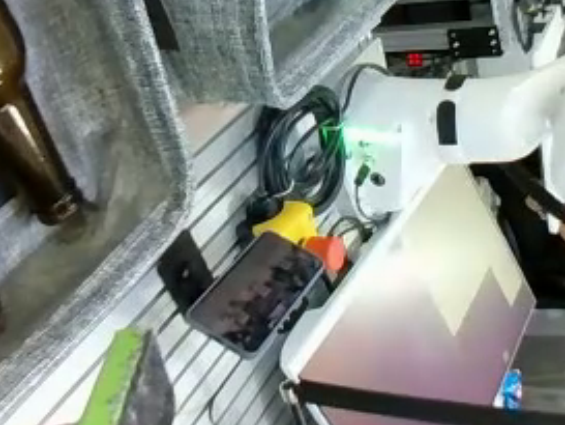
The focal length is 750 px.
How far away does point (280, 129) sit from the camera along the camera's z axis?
0.854 meters

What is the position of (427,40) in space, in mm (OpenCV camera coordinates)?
(437, -517, 2198)

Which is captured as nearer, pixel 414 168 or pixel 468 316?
pixel 414 168

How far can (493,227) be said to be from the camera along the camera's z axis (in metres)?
1.324

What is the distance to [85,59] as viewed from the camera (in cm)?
36.5

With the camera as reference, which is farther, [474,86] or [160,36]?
[474,86]

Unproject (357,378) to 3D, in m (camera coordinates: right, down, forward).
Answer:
(0.091, 0.210, 0.930)

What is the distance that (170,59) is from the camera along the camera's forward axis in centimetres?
42.8

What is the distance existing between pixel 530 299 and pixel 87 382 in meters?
0.990

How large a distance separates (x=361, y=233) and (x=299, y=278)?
0.353 metres

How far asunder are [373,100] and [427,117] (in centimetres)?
7.9

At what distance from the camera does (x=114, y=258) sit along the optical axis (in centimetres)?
34.5

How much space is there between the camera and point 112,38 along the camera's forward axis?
349mm

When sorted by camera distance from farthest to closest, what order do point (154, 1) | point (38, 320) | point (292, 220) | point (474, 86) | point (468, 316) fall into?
point (468, 316), point (474, 86), point (292, 220), point (154, 1), point (38, 320)

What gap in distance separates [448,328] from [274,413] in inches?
13.70

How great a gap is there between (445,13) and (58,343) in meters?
2.017

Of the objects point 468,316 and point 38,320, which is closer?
point 38,320

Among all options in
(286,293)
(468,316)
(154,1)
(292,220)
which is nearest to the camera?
(154,1)

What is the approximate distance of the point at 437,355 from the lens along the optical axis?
3.551ft

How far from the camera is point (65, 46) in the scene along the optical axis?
362mm

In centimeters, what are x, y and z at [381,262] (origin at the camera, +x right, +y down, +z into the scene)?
(13.7, 7.0, 103.4)

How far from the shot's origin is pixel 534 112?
874 mm

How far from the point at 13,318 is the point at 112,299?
5.0 centimetres
